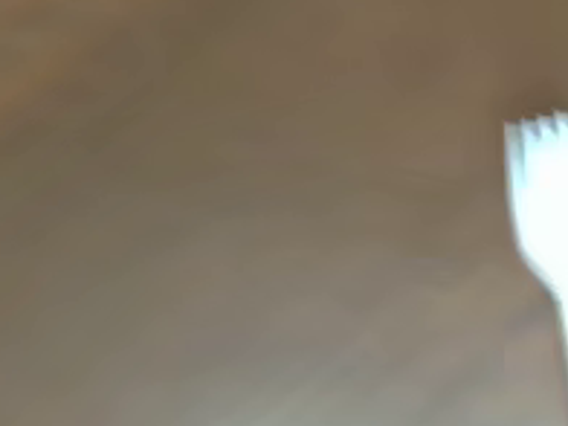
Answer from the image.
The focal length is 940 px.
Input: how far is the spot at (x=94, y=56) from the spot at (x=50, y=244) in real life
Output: 2.5 inches.
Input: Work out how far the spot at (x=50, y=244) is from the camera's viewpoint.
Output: 12.3 inches.
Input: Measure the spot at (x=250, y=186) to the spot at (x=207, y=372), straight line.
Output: 2.5 inches.
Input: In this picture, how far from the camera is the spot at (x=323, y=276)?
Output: 12.0 inches.
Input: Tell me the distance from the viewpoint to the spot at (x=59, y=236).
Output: 12.3 inches.
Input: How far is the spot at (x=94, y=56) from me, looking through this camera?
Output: 12.0 inches.
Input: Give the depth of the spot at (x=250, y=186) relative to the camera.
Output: 12.0 inches.
